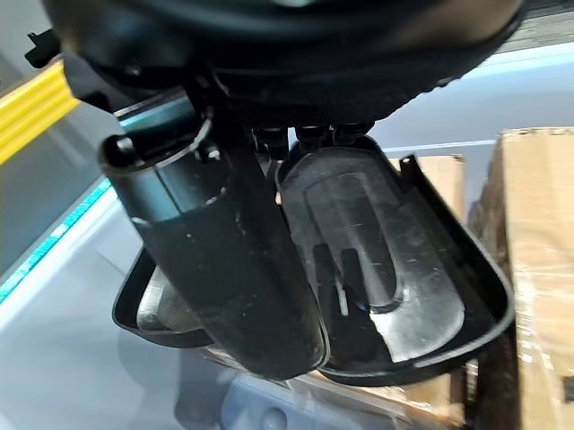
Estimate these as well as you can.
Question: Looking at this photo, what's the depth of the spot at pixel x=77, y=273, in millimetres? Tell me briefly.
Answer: The distance between the lens and the spot at pixel x=77, y=273 is 251 mm.

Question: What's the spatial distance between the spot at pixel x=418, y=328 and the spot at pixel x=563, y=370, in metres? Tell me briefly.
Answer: The spot at pixel x=418, y=328 and the spot at pixel x=563, y=370 are 0.068 m apart.

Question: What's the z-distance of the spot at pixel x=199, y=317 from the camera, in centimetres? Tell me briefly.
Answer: The range from the camera to the spot at pixel x=199, y=317 is 7.1 cm.

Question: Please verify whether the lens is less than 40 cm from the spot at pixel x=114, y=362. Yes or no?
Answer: Yes

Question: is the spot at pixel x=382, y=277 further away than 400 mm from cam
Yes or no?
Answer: No

